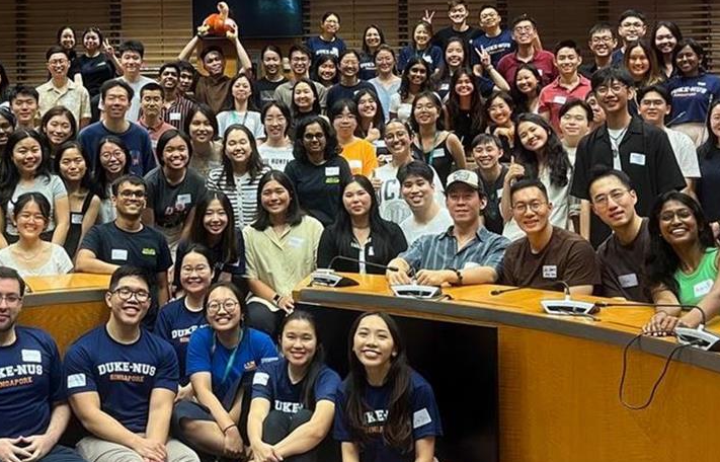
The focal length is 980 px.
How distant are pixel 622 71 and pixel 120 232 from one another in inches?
108

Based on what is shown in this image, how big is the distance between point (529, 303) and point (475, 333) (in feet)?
0.77

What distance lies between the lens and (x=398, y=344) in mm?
3596

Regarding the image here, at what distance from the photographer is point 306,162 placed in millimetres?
5135

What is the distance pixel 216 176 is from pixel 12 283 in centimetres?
171

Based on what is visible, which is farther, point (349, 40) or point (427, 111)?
point (349, 40)

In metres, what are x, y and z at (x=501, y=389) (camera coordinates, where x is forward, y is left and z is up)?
(3.86, -0.52, -0.60)

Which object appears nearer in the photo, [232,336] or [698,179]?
[232,336]

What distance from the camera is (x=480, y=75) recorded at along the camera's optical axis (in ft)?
26.0

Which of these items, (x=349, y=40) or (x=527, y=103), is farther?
(x=349, y=40)

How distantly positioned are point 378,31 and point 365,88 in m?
1.51

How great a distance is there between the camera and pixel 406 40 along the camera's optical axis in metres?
10.9

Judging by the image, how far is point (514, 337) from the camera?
3.77 m

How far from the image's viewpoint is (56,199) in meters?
4.71

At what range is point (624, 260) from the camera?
12.7ft

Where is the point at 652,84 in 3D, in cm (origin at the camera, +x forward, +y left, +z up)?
(629, -177, 90)

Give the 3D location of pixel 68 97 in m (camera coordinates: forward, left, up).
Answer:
(6.97, 2.13, 0.97)

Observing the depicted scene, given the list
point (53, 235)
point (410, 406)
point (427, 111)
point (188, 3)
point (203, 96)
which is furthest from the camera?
point (188, 3)

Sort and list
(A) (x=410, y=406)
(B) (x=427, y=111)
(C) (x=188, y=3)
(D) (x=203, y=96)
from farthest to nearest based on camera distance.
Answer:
(C) (x=188, y=3) → (D) (x=203, y=96) → (B) (x=427, y=111) → (A) (x=410, y=406)

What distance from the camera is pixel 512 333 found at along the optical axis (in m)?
3.77

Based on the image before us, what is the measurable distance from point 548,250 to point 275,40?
5.81 metres

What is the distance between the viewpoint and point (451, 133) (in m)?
6.05

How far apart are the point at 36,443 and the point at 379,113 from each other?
3.38 metres
